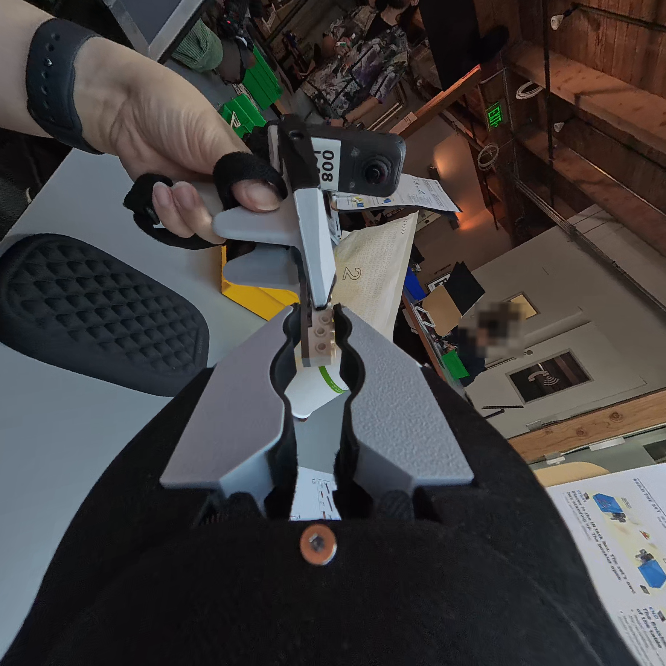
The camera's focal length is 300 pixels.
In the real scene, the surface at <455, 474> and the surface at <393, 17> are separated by 351.1cm, point to point.
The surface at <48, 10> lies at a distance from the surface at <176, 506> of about 108.8cm.
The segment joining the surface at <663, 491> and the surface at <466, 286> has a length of 175.8cm.
